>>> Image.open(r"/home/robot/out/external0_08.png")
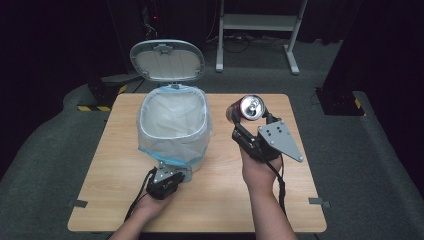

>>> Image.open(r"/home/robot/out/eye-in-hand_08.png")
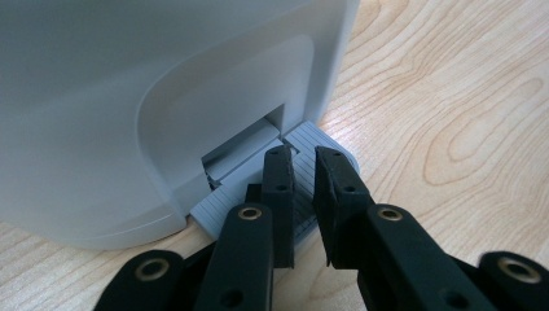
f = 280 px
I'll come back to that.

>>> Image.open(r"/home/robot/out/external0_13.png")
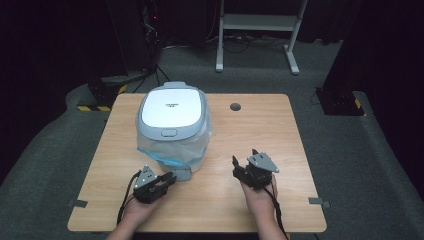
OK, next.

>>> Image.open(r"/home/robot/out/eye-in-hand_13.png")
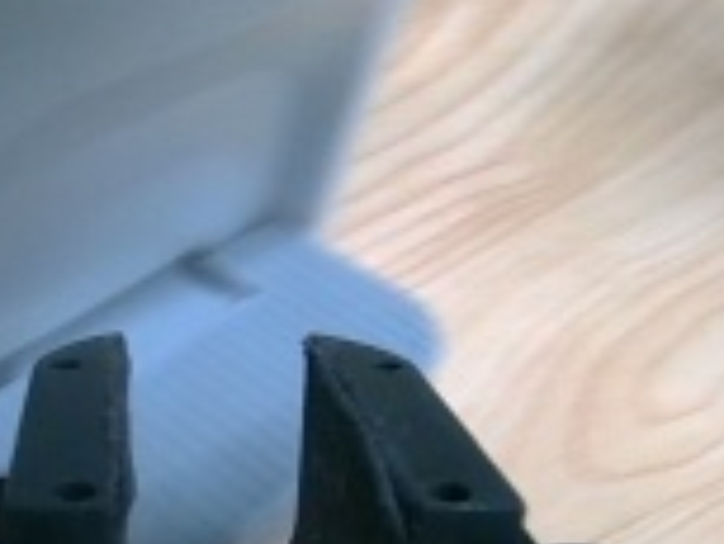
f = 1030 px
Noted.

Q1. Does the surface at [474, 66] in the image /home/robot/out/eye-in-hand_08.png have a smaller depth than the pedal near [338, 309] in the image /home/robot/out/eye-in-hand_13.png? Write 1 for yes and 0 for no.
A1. 0

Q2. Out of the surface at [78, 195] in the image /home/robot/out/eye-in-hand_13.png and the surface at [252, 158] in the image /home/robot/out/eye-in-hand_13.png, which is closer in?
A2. The surface at [78, 195] in the image /home/robot/out/eye-in-hand_13.png

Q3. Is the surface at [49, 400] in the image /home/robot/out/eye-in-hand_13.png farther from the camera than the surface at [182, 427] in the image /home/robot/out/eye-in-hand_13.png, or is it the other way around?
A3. The surface at [182, 427] in the image /home/robot/out/eye-in-hand_13.png

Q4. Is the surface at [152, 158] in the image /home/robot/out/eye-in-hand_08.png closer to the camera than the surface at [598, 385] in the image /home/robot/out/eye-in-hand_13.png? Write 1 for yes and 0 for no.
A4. 1

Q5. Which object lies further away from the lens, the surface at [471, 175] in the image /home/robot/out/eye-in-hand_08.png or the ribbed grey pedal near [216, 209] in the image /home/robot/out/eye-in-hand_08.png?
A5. The surface at [471, 175] in the image /home/robot/out/eye-in-hand_08.png

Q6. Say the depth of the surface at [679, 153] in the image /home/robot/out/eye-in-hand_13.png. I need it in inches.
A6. 10.8 inches

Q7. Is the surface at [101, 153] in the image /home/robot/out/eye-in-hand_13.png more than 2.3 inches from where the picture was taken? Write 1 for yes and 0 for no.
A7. 1

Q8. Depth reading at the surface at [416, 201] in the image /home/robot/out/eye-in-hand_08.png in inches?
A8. 4.9 inches

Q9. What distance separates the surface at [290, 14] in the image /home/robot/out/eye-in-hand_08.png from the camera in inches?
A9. 2.9 inches

